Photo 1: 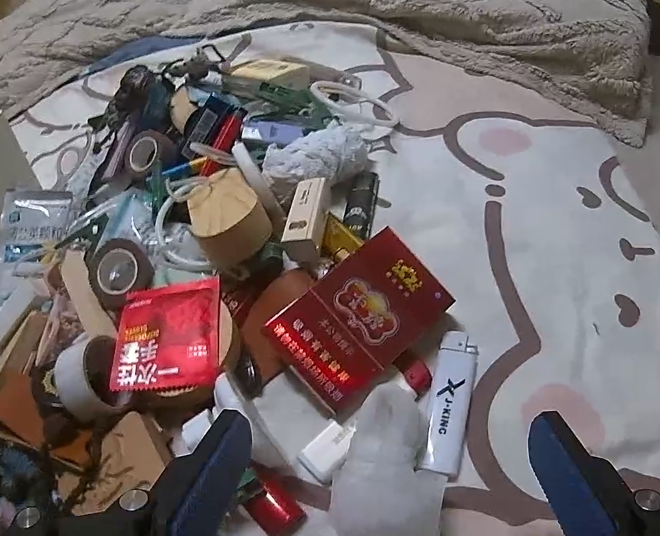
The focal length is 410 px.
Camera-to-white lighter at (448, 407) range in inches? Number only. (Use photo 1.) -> 7.1
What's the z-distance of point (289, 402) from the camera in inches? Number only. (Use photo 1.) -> 7.9
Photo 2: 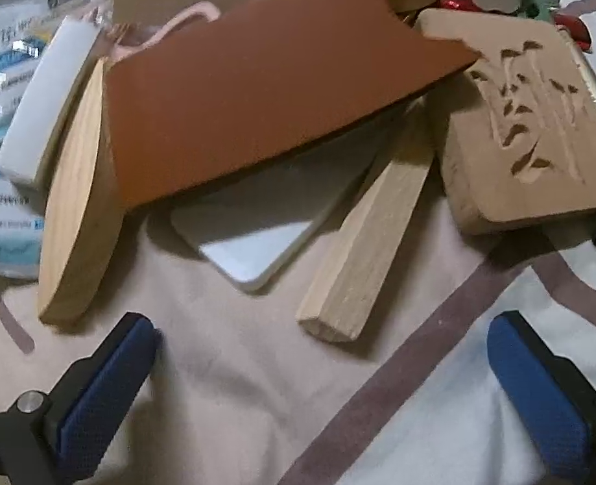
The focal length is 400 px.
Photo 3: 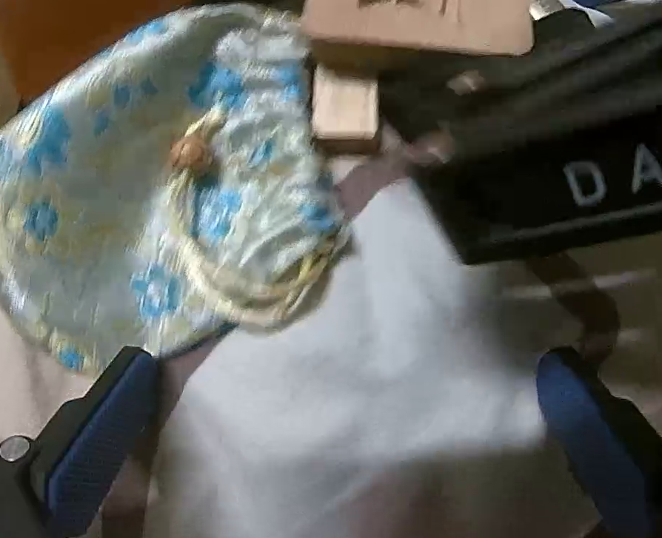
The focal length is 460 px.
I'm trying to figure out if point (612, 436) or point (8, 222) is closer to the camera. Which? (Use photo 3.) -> point (612, 436)
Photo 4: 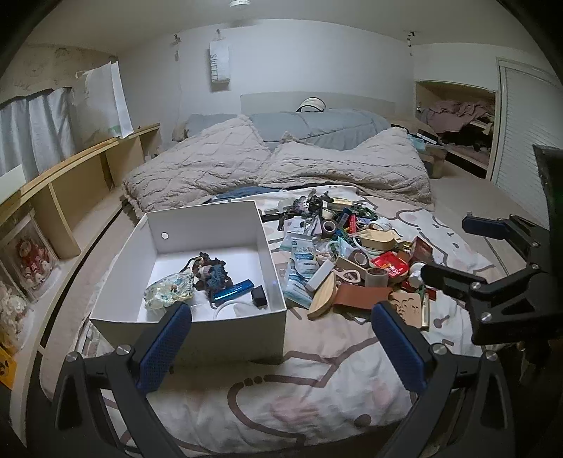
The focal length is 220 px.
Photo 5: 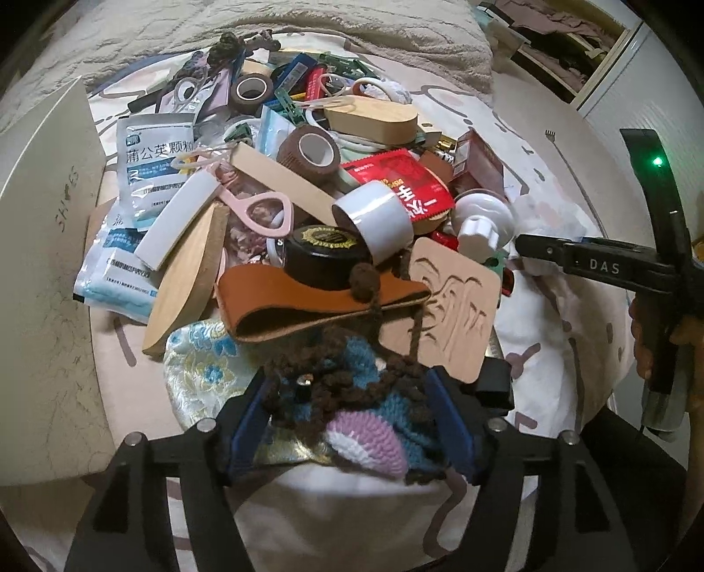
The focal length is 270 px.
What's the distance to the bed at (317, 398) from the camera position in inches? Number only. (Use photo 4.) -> 8.4
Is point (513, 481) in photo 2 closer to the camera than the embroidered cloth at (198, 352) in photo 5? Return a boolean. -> True
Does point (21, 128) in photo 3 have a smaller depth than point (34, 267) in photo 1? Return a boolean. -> True
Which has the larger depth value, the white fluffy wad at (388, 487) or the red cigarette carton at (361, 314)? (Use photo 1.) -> red cigarette carton
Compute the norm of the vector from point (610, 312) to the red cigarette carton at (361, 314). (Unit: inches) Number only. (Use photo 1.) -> 5.7
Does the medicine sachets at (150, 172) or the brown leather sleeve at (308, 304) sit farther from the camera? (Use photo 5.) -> medicine sachets
